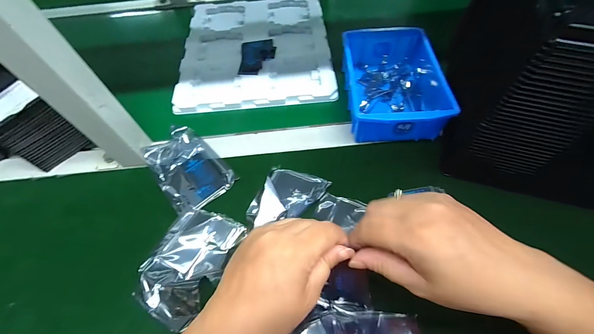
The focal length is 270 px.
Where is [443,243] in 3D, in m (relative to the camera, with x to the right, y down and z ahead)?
(0.090, 0.047, 0.167)

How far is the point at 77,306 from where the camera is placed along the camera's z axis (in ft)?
1.008

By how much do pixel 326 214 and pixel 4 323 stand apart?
382mm

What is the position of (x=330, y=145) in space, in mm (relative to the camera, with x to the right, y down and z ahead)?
(50, -32, 408)

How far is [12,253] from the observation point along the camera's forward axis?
34.5cm

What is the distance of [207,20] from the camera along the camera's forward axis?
1.954 ft

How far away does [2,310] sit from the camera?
31.0 centimetres

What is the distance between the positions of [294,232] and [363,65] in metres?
0.392

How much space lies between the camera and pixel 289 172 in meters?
0.381

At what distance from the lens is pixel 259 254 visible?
183 millimetres

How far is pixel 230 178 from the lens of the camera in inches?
14.92

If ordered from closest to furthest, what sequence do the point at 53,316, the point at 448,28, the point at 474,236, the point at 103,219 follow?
the point at 474,236 < the point at 53,316 < the point at 103,219 < the point at 448,28

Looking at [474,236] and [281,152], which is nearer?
[474,236]

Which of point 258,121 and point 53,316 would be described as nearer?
point 53,316

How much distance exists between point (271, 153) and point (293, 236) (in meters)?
0.228

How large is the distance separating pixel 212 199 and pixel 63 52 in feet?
0.721

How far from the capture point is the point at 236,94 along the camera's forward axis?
464 millimetres

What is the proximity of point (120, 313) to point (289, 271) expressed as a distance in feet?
0.822

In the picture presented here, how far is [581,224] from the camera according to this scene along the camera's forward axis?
356mm

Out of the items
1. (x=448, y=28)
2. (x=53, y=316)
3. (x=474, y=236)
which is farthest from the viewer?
(x=448, y=28)

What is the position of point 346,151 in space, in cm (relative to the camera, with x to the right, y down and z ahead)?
(7.4, -2.3, 40.3)

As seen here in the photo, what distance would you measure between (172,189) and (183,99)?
0.169 metres
